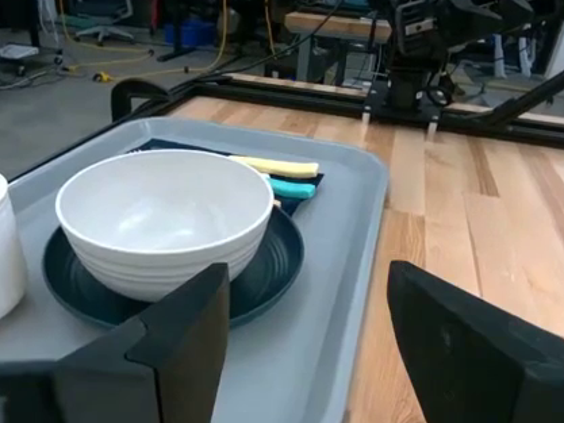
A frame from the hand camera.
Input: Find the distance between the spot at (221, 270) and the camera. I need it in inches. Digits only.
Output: 3.9
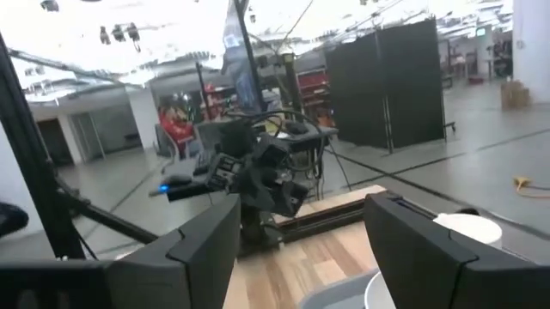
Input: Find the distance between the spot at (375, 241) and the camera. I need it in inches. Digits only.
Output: 3.8
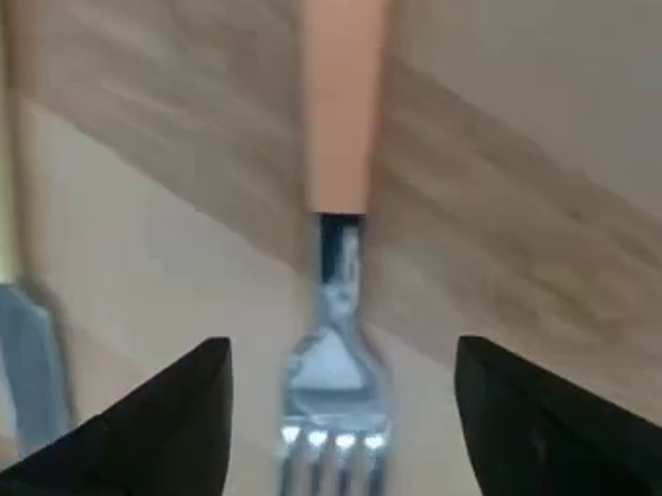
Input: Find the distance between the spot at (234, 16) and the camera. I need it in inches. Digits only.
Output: 4.6
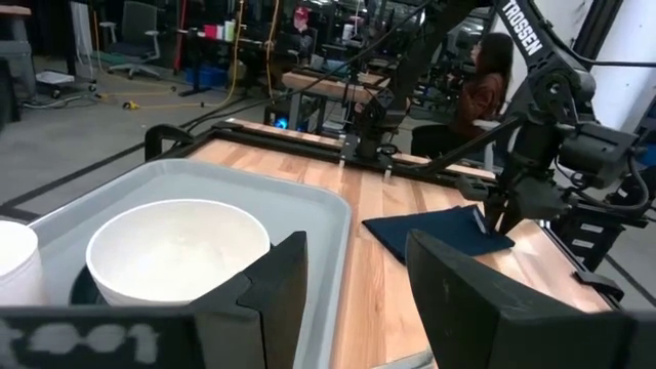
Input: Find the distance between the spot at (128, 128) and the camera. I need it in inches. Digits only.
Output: 120.7
